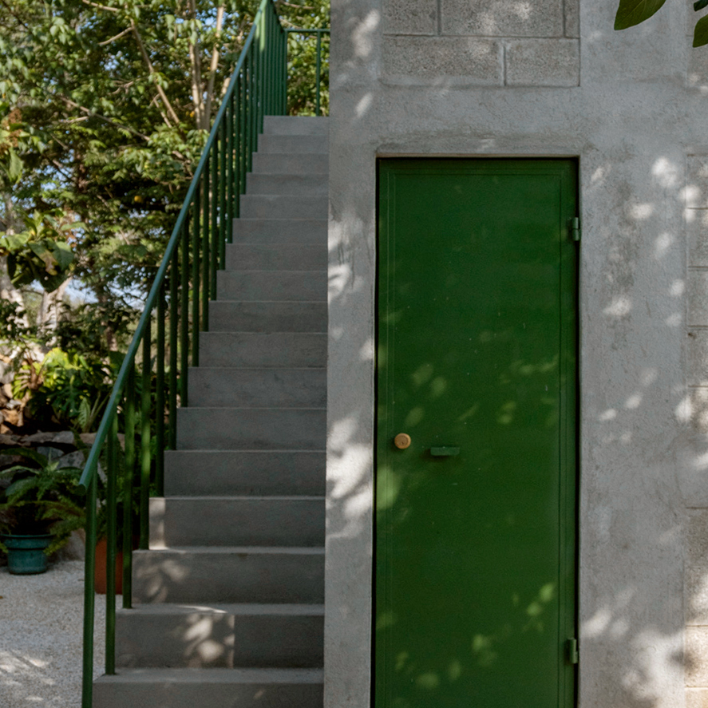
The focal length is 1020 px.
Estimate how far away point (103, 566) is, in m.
6.988
